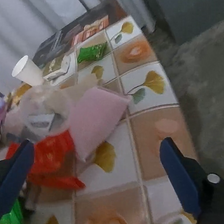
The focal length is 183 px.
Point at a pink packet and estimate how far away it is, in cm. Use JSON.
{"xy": [97, 118], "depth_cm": 25.8}
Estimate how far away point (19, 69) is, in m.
0.489
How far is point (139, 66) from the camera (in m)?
0.321
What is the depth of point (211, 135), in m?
0.587
